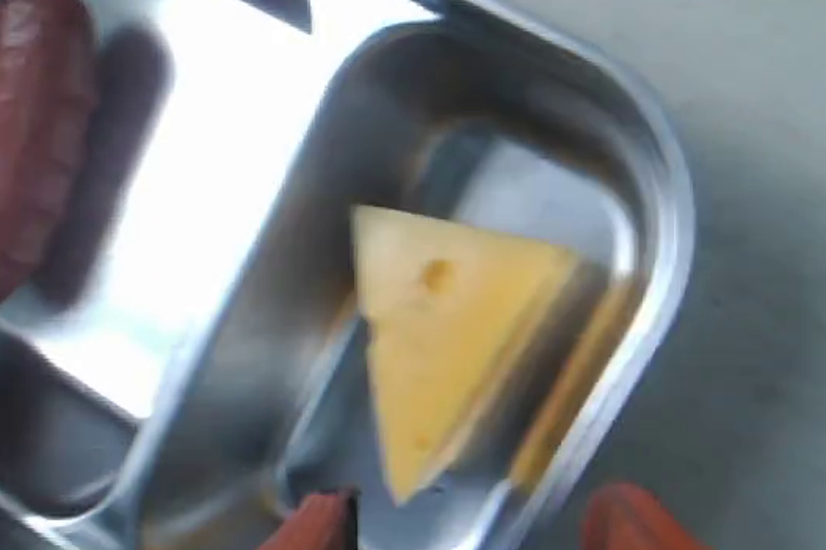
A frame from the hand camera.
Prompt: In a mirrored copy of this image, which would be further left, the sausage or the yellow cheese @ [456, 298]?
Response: the yellow cheese

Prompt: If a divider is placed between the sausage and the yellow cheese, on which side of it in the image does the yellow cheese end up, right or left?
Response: right

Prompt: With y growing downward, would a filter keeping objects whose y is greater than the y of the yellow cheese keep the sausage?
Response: no

